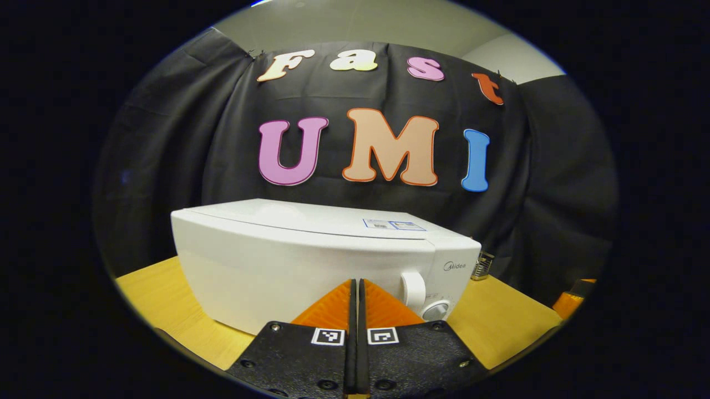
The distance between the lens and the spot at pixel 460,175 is 58.3 centimeters.
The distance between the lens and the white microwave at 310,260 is 14.6 centimeters.
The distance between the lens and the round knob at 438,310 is 15.5 centimeters.
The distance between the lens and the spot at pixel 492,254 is 65.8 centimeters.
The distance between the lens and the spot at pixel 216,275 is 14.4 centimeters.
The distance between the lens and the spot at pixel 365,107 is 56.2 centimeters.
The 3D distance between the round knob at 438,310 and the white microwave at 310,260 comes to 16.3 centimeters.
